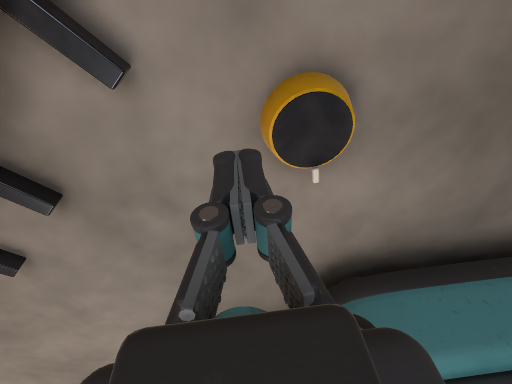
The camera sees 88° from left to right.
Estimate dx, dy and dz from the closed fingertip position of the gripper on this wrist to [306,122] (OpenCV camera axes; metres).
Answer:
(0.048, -0.050, 0.073)

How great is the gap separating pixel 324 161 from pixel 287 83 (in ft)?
0.238

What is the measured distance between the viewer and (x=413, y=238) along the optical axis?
1.164 feet

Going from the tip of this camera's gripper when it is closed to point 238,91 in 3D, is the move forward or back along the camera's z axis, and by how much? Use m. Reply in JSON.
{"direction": "forward", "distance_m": 0.078}

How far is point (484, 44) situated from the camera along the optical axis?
0.210 metres

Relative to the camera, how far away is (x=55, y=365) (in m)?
0.489

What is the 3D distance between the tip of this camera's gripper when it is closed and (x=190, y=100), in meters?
0.115

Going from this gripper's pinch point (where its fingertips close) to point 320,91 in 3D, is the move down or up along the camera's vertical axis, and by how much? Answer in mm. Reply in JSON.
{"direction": "up", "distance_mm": 70}

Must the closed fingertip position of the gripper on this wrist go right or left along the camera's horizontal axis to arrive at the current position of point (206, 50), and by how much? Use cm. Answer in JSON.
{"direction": "left", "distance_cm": 2.8}

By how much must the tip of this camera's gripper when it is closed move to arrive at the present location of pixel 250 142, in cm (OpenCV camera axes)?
(0.3, -4.1, 10.8)

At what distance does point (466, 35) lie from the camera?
0.671ft

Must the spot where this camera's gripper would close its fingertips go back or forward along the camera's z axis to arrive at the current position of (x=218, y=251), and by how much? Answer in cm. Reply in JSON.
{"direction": "back", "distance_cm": 4.2}

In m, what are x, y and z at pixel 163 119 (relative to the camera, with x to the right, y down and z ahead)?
(-0.077, -0.061, 0.223)

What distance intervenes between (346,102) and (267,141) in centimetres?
6.8

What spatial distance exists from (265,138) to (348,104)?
0.070 metres

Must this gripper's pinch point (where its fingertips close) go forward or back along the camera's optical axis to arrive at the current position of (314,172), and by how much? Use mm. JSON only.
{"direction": "forward", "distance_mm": 94}

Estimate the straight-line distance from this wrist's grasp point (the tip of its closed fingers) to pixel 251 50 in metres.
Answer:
0.118

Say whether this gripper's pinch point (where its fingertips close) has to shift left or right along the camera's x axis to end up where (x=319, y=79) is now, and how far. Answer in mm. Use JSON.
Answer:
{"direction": "right", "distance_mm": 56}

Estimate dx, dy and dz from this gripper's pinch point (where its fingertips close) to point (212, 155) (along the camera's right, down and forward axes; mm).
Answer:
(-32, -30, 112)

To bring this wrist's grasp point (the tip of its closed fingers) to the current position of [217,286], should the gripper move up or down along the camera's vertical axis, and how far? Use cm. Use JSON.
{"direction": "down", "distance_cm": 3.7}
